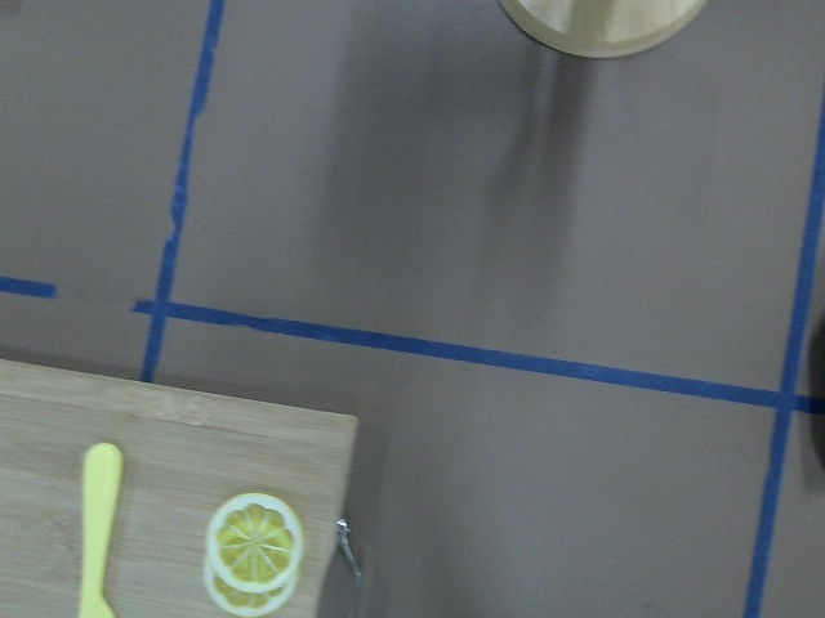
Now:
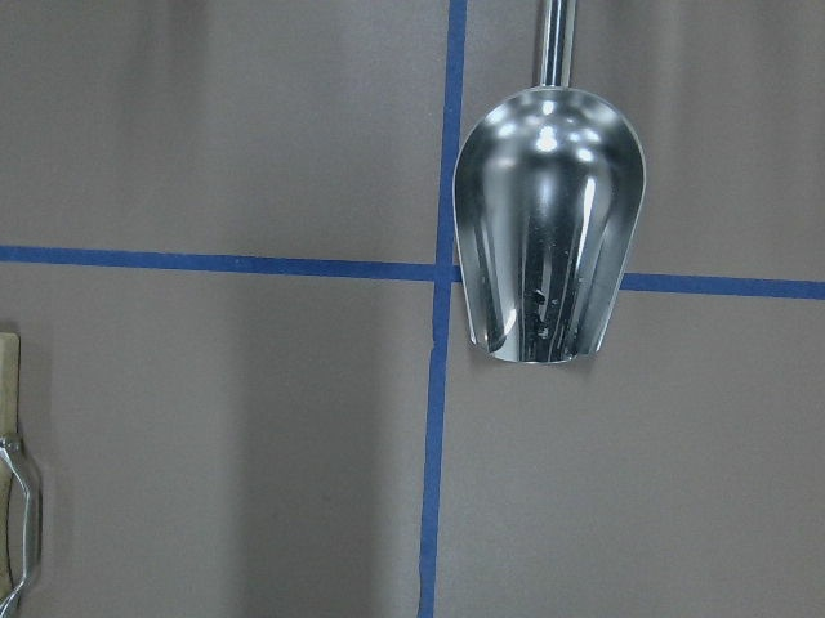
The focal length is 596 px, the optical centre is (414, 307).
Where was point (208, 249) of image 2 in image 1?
[557, 354]
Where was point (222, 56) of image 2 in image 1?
[590, 174]
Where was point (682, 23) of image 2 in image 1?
out of view
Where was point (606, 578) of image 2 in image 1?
out of view
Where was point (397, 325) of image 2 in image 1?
[736, 446]
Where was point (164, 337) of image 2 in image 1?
[504, 434]
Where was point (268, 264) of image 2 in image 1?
[616, 375]
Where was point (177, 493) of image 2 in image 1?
[501, 588]
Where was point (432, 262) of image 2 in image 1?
[776, 390]
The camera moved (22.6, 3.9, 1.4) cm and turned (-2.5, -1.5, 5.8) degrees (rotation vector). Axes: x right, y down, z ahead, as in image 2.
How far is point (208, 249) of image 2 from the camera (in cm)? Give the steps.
Same point in image 1: (557, 354)
Lens distortion: small
With the camera's turn undone = (557, 354) rotated by (2.5, 1.5, -5.8) degrees = (576, 313)
Shift in x = 576 - 208 = 368 px
Pixels from centre = 576 - 414 = 162 px
Depth = (focal length * move right - pixels from centre * move ahead) / shift = (596 * 22.6 - 162 * 1.4) / 368 = (13469.6 - 226.8) / 368 = 13242.8 / 368 = 36.0 cm
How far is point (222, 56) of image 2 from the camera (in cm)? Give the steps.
Same point in image 1: (590, 174)
Lens distortion: small
With the camera's turn undone = (590, 174) rotated by (2.5, 1.5, -5.8) degrees = (593, 127)
Shift in x = 593 - 222 = 371 px
Pixels from centre = 593 - 414 = 179 px
Depth = (focal length * move right - pixels from centre * move ahead) / shift = (596 * 22.6 - 179 * 1.4) / 371 = (13469.6 - 250.6) / 371 = 13219 / 371 = 35.6 cm
